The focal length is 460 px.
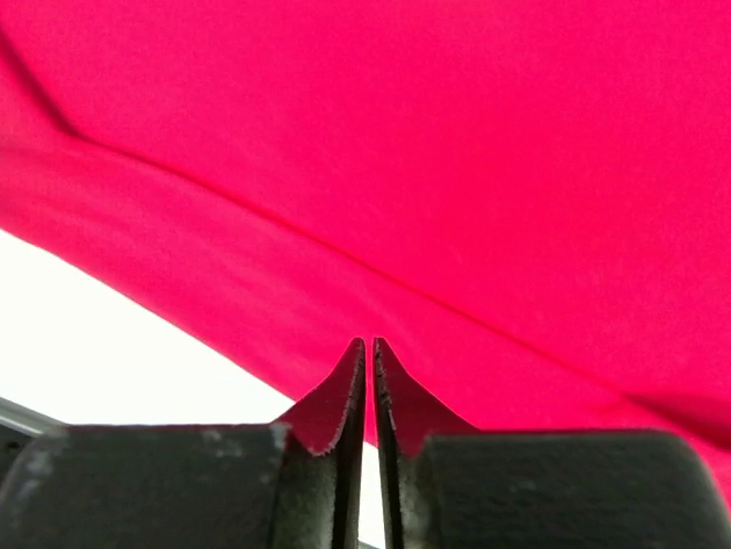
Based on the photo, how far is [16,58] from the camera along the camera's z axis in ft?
0.919

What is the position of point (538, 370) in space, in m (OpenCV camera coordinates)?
(0.087, 0.048, 0.225)

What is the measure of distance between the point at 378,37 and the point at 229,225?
129 millimetres

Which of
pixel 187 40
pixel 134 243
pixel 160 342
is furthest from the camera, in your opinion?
pixel 160 342

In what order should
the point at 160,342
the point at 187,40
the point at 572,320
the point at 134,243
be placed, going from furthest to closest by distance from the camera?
the point at 160,342 > the point at 134,243 > the point at 187,40 > the point at 572,320

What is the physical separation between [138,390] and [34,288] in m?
0.115

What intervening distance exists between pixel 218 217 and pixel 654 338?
0.232 metres

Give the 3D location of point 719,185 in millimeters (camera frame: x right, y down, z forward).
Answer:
(138, -35, 173)

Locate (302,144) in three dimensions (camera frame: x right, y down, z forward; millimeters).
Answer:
(-31, -65, 229)

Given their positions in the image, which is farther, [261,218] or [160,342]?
[160,342]

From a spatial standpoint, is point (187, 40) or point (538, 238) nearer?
point (538, 238)

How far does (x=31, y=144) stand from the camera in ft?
0.982

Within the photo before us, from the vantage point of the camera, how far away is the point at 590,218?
19.4cm

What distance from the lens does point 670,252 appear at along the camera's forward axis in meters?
0.187

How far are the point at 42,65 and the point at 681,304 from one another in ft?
1.197

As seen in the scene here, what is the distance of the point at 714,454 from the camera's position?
200 millimetres

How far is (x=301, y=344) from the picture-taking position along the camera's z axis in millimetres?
274

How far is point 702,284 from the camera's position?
0.610ft

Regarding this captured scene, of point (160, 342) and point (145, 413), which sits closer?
point (160, 342)

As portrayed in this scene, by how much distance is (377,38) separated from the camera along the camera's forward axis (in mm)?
200

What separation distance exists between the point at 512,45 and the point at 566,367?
0.148 m

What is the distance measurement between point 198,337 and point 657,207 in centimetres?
27.0

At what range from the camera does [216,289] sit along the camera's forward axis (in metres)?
0.284
